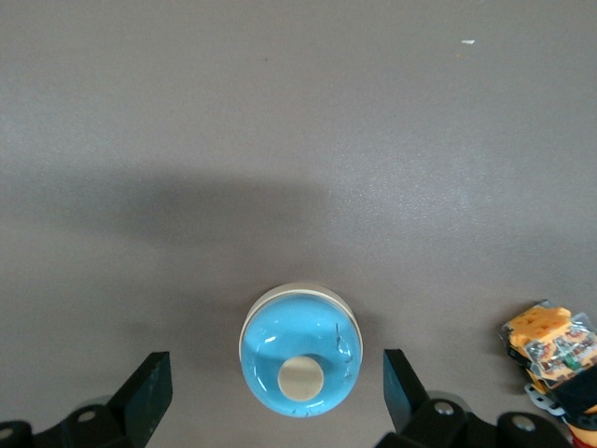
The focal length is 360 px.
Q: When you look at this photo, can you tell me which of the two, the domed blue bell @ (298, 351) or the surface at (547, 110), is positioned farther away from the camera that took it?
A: surface at (547, 110)
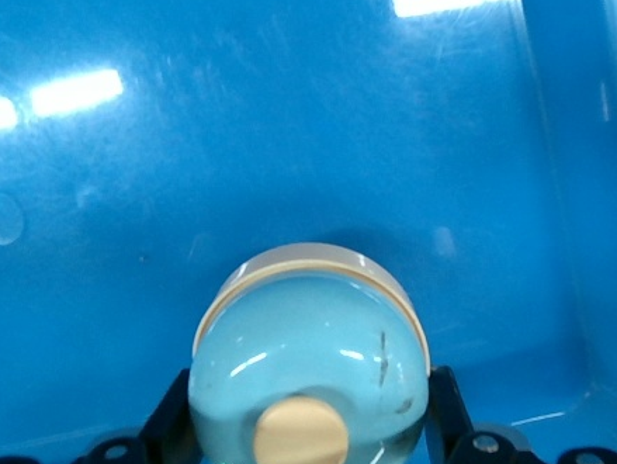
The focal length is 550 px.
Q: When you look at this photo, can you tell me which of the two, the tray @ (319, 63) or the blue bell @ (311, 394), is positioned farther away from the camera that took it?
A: tray
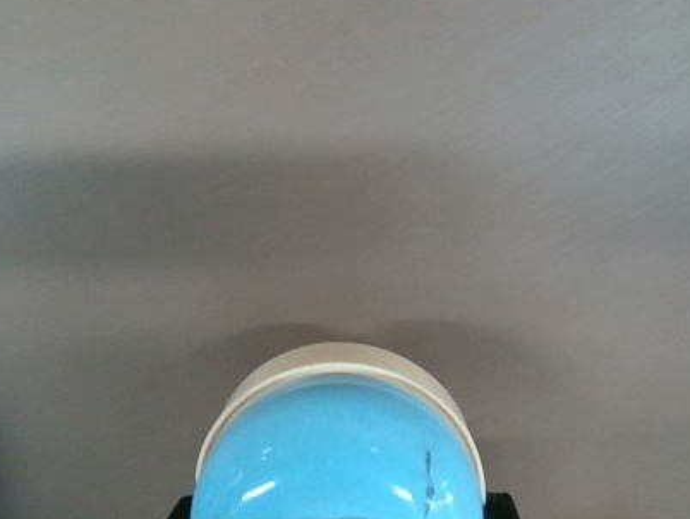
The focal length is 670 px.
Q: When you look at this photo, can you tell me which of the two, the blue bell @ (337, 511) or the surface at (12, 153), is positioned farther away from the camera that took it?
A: surface at (12, 153)
